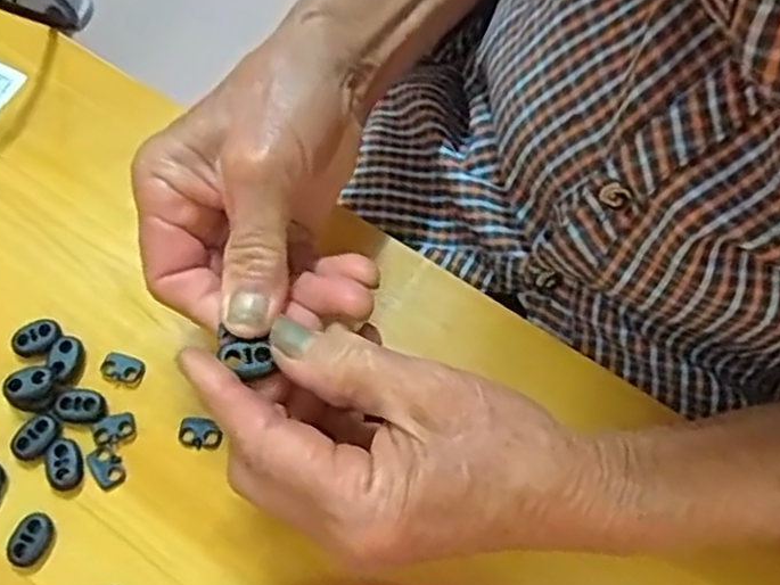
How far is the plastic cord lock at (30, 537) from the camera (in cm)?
32.0
